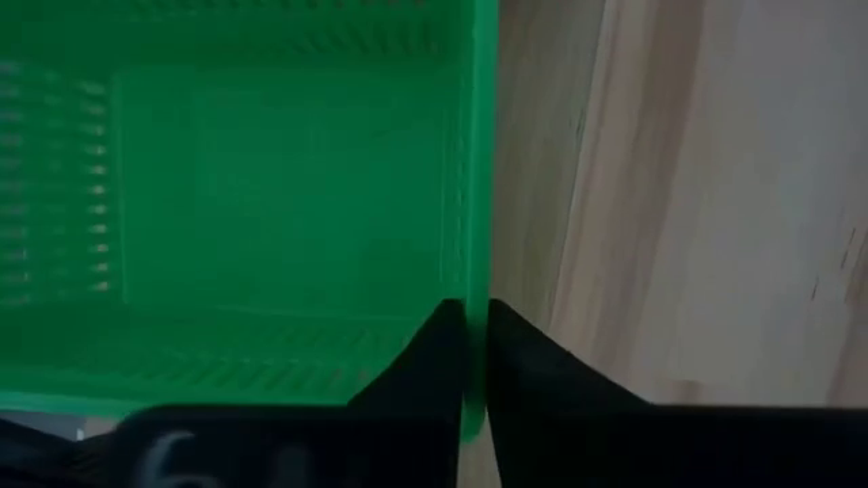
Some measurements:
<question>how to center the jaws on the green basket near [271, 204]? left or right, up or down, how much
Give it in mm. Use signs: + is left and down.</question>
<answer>[92, -2]</answer>
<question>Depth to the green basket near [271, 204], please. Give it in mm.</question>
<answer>217</answer>
